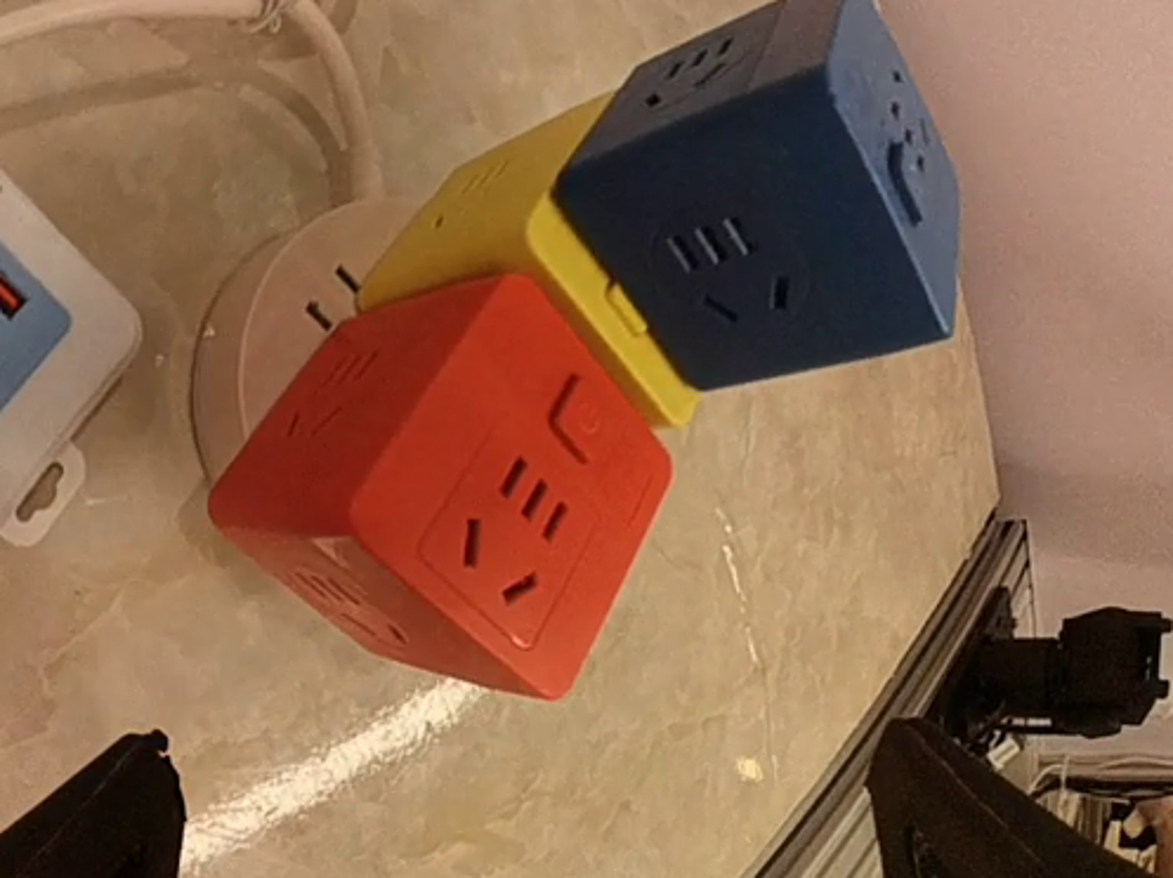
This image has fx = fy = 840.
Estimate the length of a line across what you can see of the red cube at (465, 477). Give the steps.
Real size ≈ 8.1 cm
Endpoints: (312, 355), (614, 597)
Apparent size = √((614 - 312)² + (597 - 355)²) = 387 px
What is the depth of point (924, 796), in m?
0.079
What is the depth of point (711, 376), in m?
0.172
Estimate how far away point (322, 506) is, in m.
0.127
